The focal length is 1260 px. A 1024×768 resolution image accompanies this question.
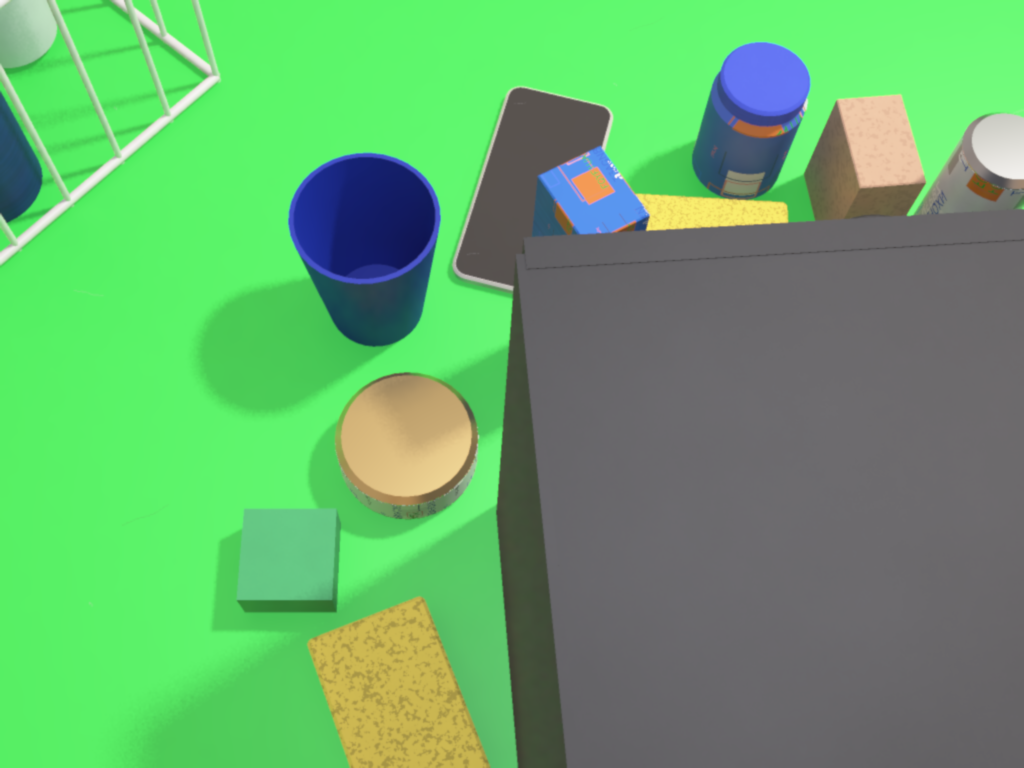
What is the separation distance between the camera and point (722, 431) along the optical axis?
1.479 feet

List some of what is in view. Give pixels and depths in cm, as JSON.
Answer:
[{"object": "box", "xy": [865, 161], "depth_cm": 77.5}, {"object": "phone", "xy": [512, 173], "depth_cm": 85.4}]

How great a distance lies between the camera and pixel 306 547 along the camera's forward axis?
723 mm

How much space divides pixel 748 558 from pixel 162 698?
41.4 centimetres

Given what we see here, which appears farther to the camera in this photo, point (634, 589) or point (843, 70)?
point (843, 70)

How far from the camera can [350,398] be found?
0.759 m

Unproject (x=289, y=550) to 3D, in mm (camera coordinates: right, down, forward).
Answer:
(-127, 95, 722)

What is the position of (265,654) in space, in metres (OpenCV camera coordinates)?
(-0.142, 0.156, 0.727)

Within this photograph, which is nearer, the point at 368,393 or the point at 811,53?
the point at 368,393

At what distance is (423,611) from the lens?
28.01 inches

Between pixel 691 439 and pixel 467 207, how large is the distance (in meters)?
0.436

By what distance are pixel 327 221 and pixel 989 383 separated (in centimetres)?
43.1

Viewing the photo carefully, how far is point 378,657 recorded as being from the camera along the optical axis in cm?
70.0

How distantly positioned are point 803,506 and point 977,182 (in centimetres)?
36.6

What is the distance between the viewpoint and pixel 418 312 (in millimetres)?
792

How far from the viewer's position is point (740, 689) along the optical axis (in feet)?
1.358

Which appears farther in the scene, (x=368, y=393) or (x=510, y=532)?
(x=368, y=393)

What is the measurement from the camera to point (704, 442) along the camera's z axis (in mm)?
449
